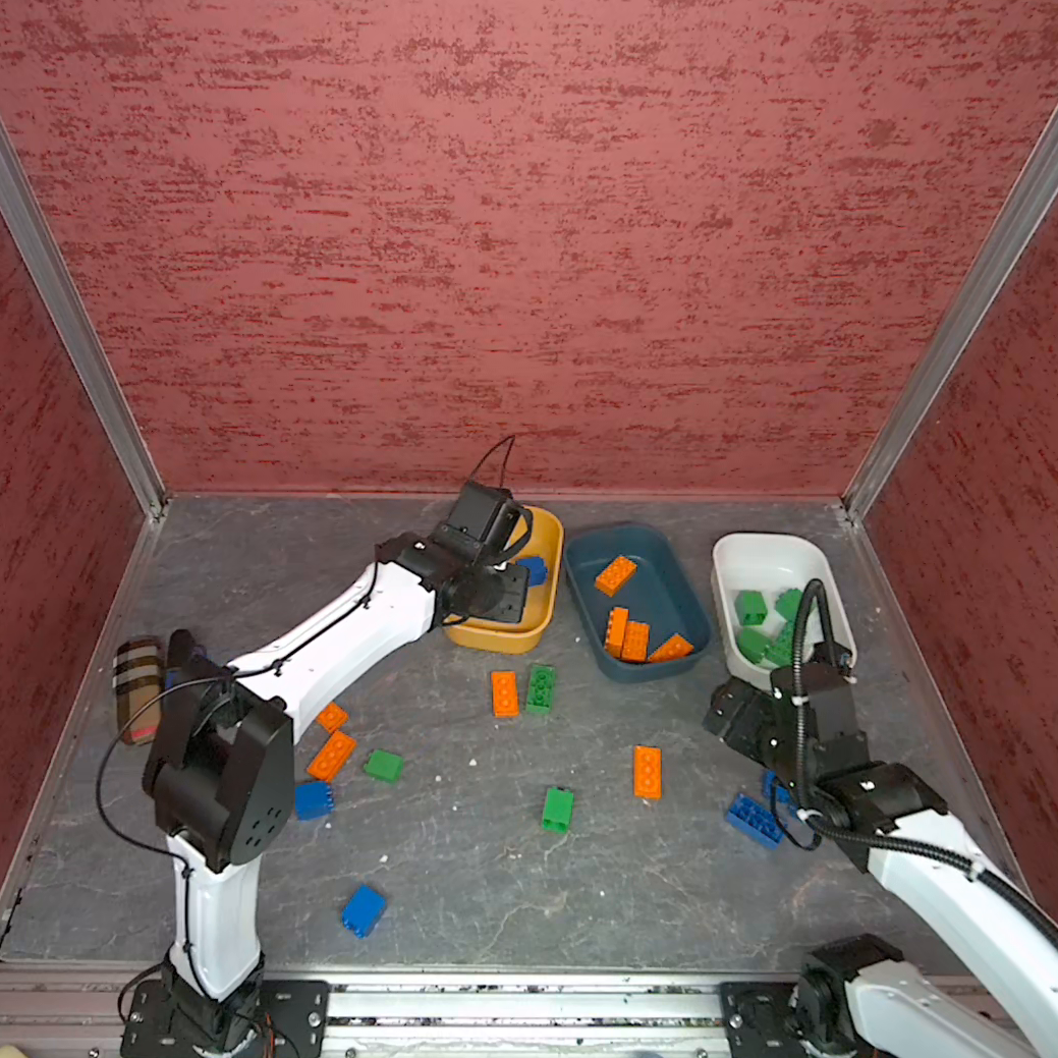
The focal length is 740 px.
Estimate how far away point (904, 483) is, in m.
1.171
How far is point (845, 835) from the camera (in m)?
0.577
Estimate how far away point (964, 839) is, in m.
0.542
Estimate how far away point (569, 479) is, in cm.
124.6
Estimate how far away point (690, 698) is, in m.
1.008
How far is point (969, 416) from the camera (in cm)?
101.3
